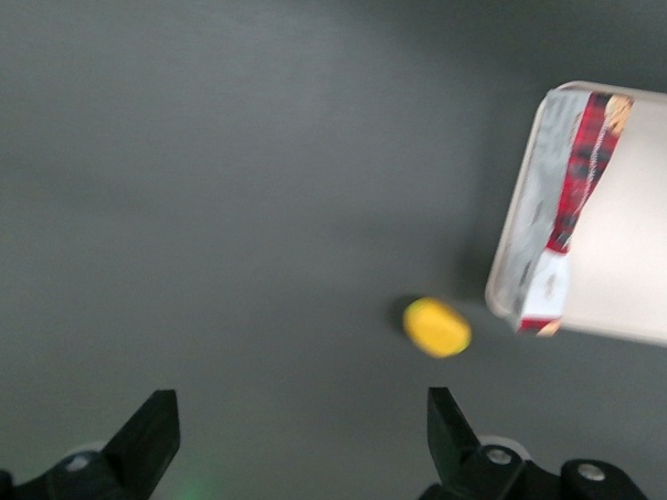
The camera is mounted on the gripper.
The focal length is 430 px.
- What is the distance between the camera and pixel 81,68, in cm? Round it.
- ~47cm.
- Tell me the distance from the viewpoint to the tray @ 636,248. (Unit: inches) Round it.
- ~19in.
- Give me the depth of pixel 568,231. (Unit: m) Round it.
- ~0.41m.
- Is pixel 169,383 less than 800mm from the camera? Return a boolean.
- True
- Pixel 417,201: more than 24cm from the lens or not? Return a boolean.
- True
